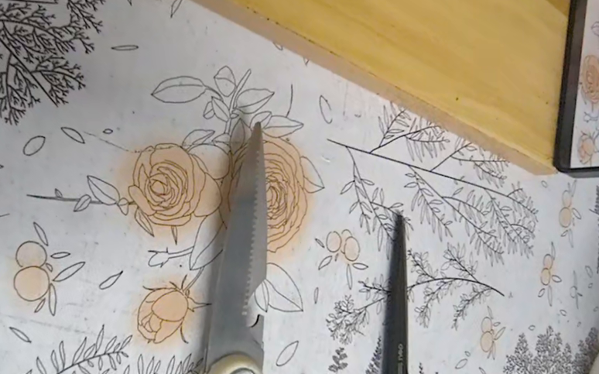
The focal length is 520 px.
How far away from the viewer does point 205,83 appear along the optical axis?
6.98 inches

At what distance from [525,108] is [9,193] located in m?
0.249

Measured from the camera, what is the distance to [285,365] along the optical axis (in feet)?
0.651

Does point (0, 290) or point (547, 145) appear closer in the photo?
point (0, 290)

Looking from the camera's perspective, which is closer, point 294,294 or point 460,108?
point 294,294

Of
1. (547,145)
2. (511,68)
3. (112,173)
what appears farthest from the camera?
(547,145)

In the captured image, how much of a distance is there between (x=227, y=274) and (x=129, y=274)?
33mm

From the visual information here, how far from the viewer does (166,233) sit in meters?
0.166

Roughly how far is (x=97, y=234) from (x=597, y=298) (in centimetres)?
32.6

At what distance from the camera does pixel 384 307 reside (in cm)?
23.6

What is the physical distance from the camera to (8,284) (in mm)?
131

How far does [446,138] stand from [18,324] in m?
0.205

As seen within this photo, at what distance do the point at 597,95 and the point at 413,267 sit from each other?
7.62 inches

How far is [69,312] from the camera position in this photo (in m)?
0.143

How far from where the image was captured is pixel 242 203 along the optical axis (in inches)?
7.01

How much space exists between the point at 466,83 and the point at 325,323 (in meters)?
0.121

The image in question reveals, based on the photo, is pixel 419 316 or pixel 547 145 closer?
pixel 419 316

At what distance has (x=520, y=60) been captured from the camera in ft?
0.949

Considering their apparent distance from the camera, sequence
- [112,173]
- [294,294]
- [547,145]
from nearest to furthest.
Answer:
1. [112,173]
2. [294,294]
3. [547,145]

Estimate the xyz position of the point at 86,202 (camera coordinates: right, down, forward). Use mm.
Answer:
(-64, 4, 148)

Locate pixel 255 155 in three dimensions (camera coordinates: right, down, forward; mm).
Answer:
(-17, -10, 181)

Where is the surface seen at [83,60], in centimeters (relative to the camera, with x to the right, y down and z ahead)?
(-6.5, -3.5, 14.8)

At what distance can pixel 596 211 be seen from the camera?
368 mm
